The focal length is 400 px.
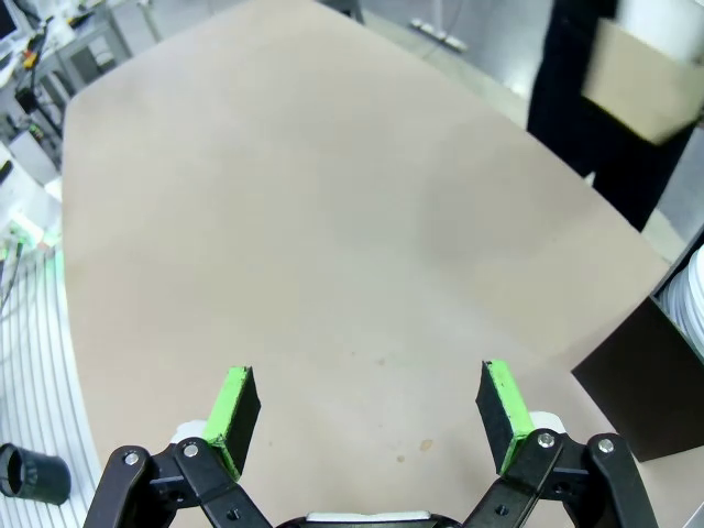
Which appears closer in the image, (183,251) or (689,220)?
(183,251)

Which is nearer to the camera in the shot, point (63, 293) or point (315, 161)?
point (315, 161)

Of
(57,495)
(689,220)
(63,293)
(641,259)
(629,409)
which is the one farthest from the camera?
(689,220)

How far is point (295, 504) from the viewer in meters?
0.284

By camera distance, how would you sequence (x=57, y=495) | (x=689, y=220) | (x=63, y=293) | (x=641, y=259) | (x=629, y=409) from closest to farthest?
(x=629, y=409)
(x=641, y=259)
(x=57, y=495)
(x=63, y=293)
(x=689, y=220)

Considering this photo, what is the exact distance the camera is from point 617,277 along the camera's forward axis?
1.113 ft

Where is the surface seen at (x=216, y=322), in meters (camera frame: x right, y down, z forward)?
(-0.133, 0.050, 0.377)

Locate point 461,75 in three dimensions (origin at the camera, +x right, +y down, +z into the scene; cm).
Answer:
(57.1, -102.9, 187.8)

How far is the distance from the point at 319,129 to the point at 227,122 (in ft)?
0.487

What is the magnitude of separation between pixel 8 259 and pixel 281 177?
0.674 metres

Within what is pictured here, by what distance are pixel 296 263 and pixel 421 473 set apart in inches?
9.04

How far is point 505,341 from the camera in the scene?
328 mm

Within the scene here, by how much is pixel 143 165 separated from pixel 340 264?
358 mm

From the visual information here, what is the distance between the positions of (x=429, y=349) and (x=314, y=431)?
0.393 feet

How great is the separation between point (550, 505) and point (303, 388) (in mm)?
231

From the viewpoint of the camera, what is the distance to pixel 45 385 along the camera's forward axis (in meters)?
0.532

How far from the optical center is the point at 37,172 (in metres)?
1.890

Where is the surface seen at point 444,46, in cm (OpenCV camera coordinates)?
(54.2, -131.8, 205.6)

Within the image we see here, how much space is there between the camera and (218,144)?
515 millimetres

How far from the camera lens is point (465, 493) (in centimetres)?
27.1

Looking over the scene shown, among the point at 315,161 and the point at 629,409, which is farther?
the point at 315,161

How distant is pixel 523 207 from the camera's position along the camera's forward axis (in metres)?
0.394

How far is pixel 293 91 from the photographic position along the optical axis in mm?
550
